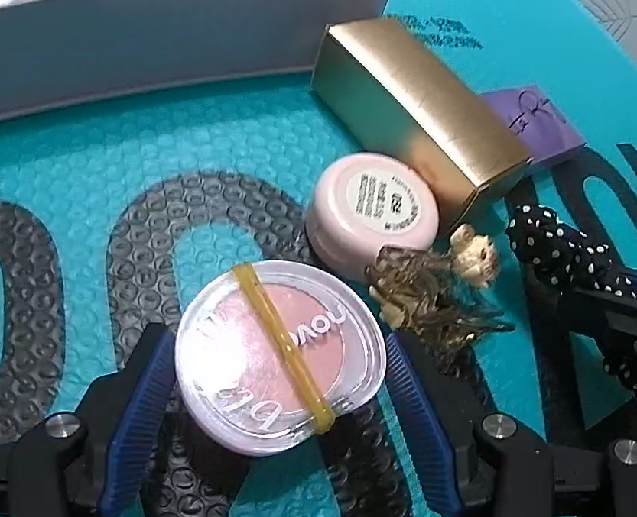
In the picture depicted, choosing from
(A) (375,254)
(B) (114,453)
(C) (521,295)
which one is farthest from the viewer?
(C) (521,295)

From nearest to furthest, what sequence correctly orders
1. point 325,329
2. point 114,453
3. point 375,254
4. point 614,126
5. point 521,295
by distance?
point 114,453, point 325,329, point 375,254, point 521,295, point 614,126

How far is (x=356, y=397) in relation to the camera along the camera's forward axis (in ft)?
0.386

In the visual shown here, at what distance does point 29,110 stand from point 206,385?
155 mm

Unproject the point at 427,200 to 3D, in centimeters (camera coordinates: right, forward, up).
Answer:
(4.2, 17.6, 2.2)

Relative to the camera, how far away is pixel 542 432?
0.162m

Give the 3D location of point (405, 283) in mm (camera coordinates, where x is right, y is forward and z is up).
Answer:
(28, 149, -8)

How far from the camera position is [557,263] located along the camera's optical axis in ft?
0.538

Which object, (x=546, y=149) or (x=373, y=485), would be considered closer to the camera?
(x=373, y=485)

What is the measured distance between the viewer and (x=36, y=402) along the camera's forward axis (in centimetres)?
12.3

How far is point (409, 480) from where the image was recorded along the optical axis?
0.142 m

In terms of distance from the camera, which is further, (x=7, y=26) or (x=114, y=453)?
(x=7, y=26)

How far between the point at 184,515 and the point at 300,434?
49mm

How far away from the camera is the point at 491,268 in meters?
0.157

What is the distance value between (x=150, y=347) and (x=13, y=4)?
0.141m

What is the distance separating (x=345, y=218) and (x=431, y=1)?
0.246 m

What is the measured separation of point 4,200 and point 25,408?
84 millimetres

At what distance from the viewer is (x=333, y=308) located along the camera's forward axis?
129mm

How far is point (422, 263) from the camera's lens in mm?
151

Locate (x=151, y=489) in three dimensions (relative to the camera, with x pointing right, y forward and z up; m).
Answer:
(-0.047, 0.121, -0.070)

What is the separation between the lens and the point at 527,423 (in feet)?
0.534

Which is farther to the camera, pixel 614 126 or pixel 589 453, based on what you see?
pixel 614 126

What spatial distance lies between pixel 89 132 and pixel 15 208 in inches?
1.89
